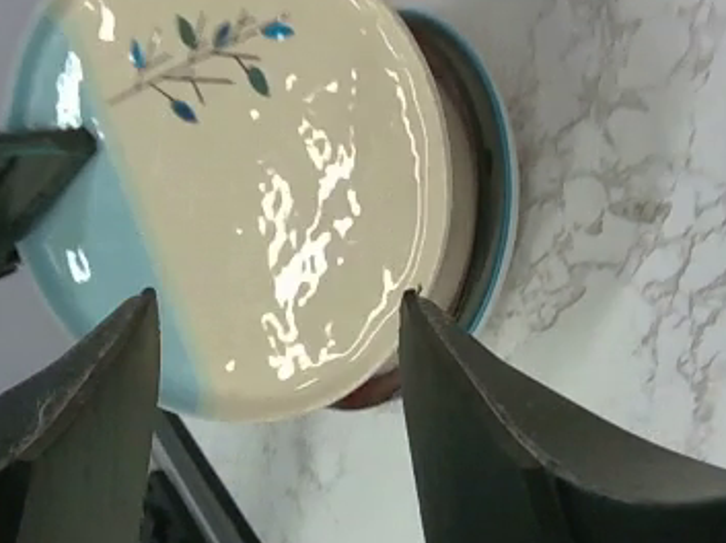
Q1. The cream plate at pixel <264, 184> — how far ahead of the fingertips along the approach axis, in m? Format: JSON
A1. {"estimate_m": 0.137}

